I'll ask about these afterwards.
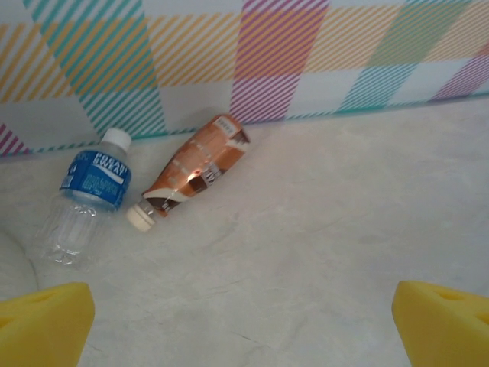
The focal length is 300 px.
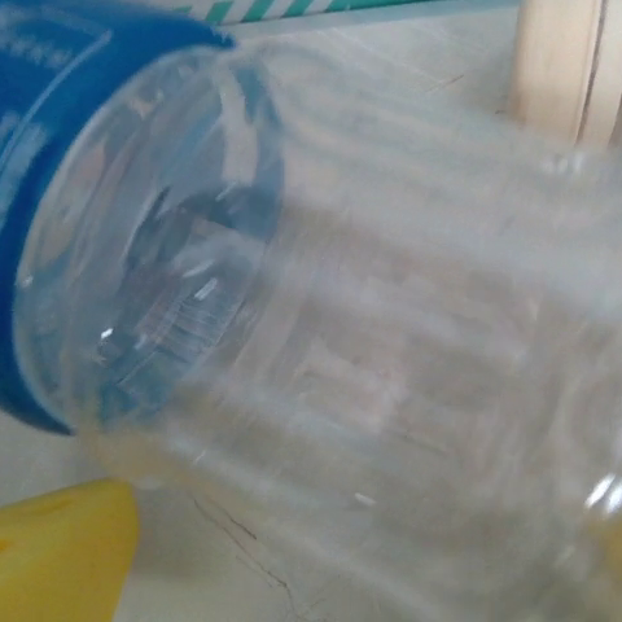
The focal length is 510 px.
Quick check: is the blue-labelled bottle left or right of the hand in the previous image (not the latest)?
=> Left.
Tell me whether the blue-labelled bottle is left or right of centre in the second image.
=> Right.
